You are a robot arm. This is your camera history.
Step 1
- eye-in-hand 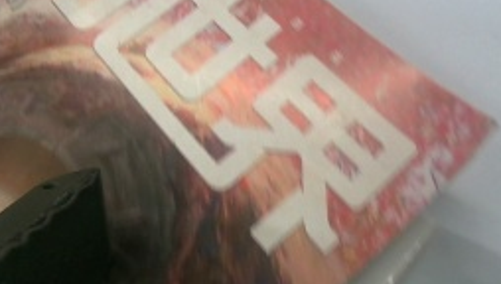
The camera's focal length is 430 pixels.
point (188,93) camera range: 11.3 centimeters
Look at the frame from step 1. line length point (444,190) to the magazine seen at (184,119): 7.7 centimeters
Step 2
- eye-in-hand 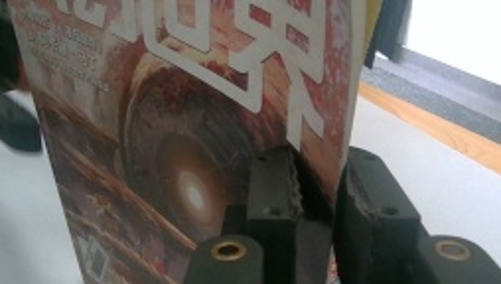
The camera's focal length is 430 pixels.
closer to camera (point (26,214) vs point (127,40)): point (127,40)
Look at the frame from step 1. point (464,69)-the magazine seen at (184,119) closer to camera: the magazine seen at (184,119)
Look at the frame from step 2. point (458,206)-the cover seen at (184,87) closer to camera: the cover seen at (184,87)
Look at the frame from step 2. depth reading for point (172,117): 14.0 centimeters
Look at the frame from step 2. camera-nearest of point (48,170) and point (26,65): point (26,65)
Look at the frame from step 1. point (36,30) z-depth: 11.8 centimeters
